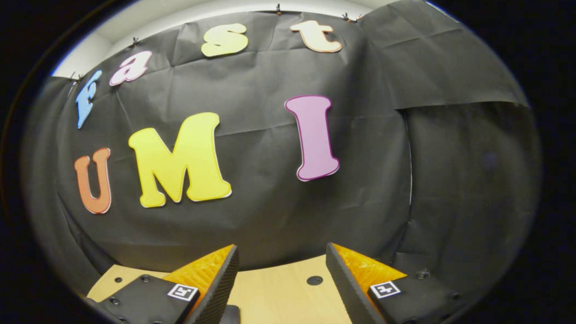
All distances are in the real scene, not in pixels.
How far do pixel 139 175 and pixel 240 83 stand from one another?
20.14 inches

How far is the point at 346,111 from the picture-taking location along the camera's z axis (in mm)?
611

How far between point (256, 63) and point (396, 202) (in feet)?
2.849

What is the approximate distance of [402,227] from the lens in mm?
647

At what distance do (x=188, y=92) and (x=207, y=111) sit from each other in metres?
0.127

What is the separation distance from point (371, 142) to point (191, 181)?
2.198 ft

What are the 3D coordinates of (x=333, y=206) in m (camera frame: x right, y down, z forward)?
(0.173, 0.188, 0.619)

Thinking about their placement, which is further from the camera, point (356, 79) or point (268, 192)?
point (356, 79)

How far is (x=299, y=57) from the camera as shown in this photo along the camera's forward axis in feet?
1.968

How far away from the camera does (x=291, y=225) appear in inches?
22.37

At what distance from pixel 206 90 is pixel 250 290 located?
2.596ft

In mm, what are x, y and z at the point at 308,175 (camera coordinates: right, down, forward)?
(67, 50, 561)

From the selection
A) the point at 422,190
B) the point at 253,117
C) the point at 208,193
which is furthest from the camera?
the point at 422,190

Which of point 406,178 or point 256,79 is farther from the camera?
point 406,178

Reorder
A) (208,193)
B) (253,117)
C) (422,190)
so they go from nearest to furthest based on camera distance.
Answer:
(208,193)
(253,117)
(422,190)

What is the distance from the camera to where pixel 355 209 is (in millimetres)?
643

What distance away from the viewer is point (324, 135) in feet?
1.880

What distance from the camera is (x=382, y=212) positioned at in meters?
0.638

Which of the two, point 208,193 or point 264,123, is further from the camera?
point 264,123

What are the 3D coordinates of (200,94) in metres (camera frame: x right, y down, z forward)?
(-0.298, -0.274, 0.509)

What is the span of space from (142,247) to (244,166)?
1.860 ft

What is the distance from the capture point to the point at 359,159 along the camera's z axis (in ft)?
2.081

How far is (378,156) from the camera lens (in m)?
0.643
